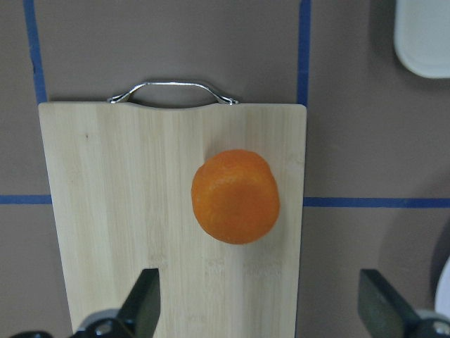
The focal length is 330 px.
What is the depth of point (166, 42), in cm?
28.5
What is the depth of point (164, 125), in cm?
29.4
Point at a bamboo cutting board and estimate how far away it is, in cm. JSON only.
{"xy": [124, 161], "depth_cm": 30.5}
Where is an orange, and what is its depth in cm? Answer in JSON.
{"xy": [235, 190], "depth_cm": 23.6}
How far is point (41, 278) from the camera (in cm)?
35.7
